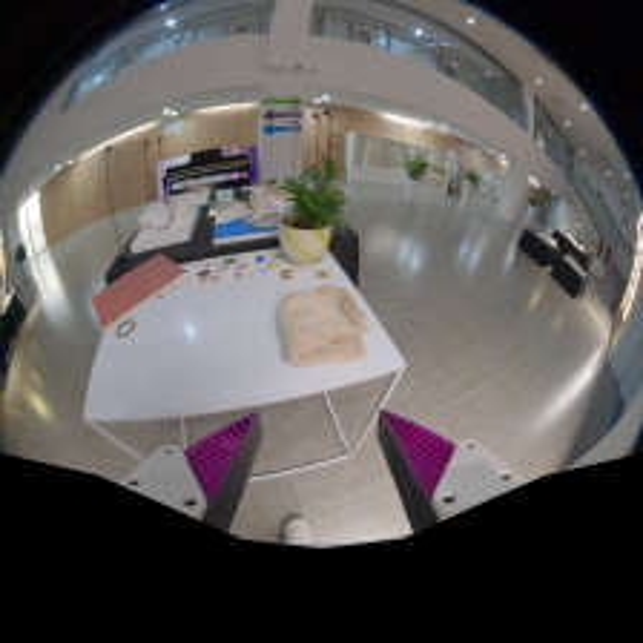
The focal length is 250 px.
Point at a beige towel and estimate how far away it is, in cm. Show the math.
Pixel: (325, 325)
Opposite edges: (282, 330), (365, 321)
Apparent size = sqrt((365 - 282)^2 + (330 - 321)^2) = 83 px
Actual size ≈ 19.2 cm
Depth = focal length * actual size / apparent size = 250 * 19.2 / 83 = 57.8 cm
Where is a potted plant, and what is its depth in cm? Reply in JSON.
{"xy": [317, 205], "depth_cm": 70.3}
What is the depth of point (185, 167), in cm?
285.0
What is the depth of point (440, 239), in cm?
329.6
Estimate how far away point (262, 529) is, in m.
0.800
